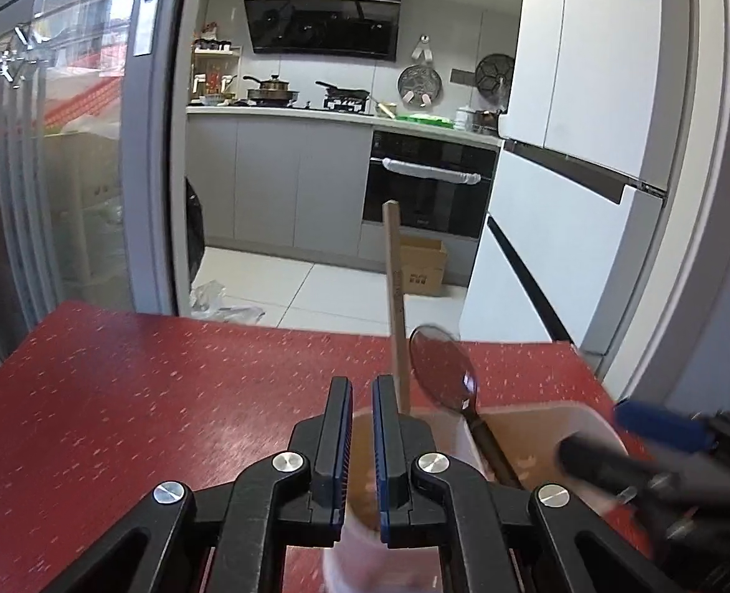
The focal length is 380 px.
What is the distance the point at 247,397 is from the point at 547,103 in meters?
0.910

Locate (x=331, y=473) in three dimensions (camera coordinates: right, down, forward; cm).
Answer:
(-0.7, 3.8, 7.7)

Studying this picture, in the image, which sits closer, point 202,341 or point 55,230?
point 202,341

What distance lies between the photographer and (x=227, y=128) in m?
1.737

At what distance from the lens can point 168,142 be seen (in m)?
0.408

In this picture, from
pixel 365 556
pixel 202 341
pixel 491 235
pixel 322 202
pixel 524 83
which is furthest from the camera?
pixel 322 202

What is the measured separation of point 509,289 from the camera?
960 mm

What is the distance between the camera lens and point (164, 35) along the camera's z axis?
0.325 meters

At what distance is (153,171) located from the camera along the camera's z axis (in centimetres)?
40.4

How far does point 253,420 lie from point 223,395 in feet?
0.151

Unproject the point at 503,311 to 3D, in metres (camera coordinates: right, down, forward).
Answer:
(0.370, 0.042, 0.984)

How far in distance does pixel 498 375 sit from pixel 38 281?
2.605 feet

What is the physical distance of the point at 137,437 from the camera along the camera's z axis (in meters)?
0.286

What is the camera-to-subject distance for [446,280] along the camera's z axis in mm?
1963

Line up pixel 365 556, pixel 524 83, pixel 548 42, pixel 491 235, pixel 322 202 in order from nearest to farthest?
pixel 365 556 → pixel 548 42 → pixel 524 83 → pixel 491 235 → pixel 322 202

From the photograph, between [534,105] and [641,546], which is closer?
[641,546]

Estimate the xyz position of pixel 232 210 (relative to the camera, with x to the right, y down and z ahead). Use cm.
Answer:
(-71.2, -46.0, 194.0)

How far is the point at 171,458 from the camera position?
276mm

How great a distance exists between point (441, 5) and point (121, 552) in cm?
247.6

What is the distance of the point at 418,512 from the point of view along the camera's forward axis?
0.070 m

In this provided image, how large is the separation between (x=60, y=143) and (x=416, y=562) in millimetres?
730

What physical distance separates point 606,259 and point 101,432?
2.198ft

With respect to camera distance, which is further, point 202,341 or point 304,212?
point 304,212
